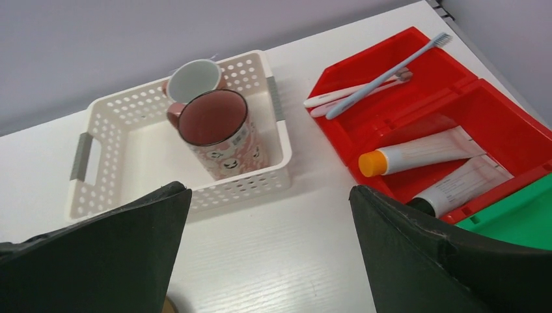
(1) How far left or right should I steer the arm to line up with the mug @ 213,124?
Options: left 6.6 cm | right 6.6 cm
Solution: left 6.6 cm
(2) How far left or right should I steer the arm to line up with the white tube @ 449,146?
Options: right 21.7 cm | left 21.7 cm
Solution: right 21.7 cm
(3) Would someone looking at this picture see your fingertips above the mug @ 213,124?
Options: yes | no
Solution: no
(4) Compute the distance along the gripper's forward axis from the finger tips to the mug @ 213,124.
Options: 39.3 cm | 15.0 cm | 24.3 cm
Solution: 15.0 cm
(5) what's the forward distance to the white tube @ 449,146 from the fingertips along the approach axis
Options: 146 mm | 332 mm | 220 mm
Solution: 146 mm
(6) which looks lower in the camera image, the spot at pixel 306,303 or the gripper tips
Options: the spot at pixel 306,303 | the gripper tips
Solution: the spot at pixel 306,303
